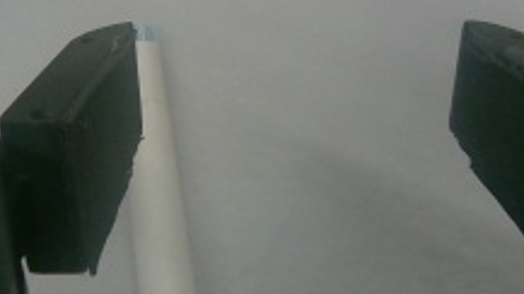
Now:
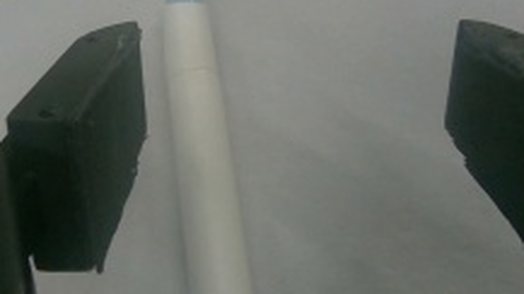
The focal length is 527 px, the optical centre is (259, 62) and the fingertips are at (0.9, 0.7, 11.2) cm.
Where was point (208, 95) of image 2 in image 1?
[160, 125]
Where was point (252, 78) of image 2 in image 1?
[203, 108]
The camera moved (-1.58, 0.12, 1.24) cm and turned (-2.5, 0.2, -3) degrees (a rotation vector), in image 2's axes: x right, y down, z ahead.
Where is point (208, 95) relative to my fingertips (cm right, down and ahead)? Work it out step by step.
In image 1: (160, 125)
Lens distortion: small
With the camera's turn undone = (160, 125) rotated by (2.5, -0.2, 3) degrees = (156, 97)
Parallax in x = 156 - 208 = -52 px
Pixels from centre = 156 - 259 = -103 px
Depth = (focal length * move right - pixels from centre * move ahead) / parallax = (527 * (-1.58) - (-103) * 1.24) / (-52) = (-832.66 - (-127.72)) / (-52) = -704.94 / (-52) = 13.6 cm
Right of the camera = (x - centre x) * depth / focal length = (208 - 259) * 13.6 / 527 = -1.3 cm
Down from the camera = (y - centre y) * depth / focal length = (95 - 62) * 13.6 / 527 = 0.9 cm
From the fingertips = (right, down, depth) - fingertips = (-1.3, 0.9, 13.6) - (0.9, 0.7, 11.2) = (-2.2, 0.2, 2.4) cm
Between the fingers? no
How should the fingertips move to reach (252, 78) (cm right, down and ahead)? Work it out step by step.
In image 1: (203, 108)
Lens distortion: small
With the camera's turn undone = (203, 108) rotated by (2.5, -0.2, 3) degrees = (200, 82)
Parallax in x = 200 - 252 = -52 px
Pixels from centre = 200 - 259 = -59 px
Depth = (focal length * move right - pixels from centre * move ahead) / parallax = (527 * (-1.58) - (-59) * 1.24) / (-52) = (-832.66 - (-73.16)) / (-52) = -759.5 / (-52) = 14.6 cm
Right of the camera = (x - centre x) * depth / focal length = (252 - 259) * 14.6 / 527 = -0.2 cm
Down from the camera = (y - centre y) * depth / focal length = (78 - 62) * 14.6 / 527 = 0.4 cm
From the fingertips = (right, down, depth) - fingertips = (-0.2, 0.4, 14.6) - (0.9, 0.7, 11.2) = (-1.1, -0.3, 3.4) cm
Between the fingers? no
